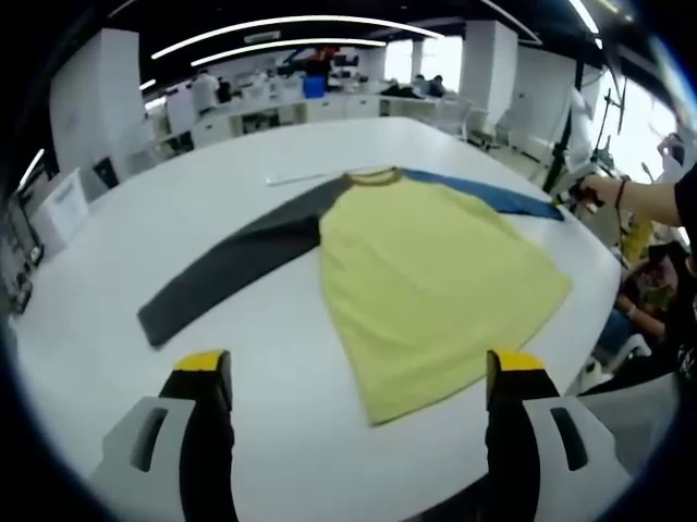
From where the picture was taken, pixel (244, 435) is about 14.0 centimeters away.
From where the picture was taken, pixel (304, 171) is about 50.3 centimeters away.
From where the picture was taken, pixel (420, 285) is about 26.8 centimeters away.
From where the picture was taken, pixel (431, 322) is about 23.2 centimeters away.
From where the picture was taken, pixel (381, 311) is about 24.2 centimeters away.
From where the picture was taken, pixel (379, 185) is about 44.4 centimeters away.
Pixel (193, 125) lies at roughly 150.1 centimeters from the camera.
